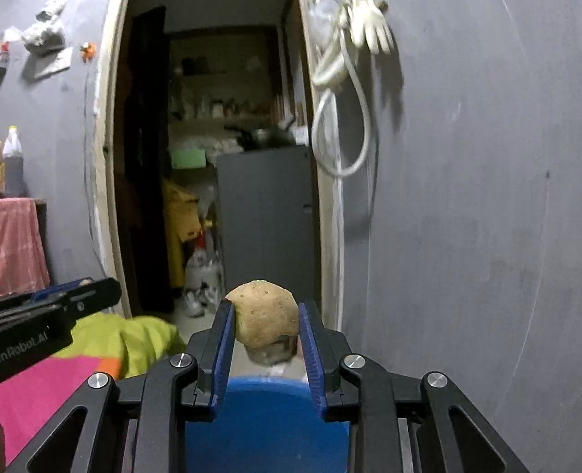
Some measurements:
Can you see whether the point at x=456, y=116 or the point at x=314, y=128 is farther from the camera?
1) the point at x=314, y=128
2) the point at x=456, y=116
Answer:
1
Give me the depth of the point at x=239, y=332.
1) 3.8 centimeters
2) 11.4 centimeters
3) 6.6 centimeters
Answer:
2
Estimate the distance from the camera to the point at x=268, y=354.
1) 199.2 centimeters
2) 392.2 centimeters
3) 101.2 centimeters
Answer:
3
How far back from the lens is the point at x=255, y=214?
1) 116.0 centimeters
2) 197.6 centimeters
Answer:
1
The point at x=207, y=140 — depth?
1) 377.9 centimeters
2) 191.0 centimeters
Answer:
2
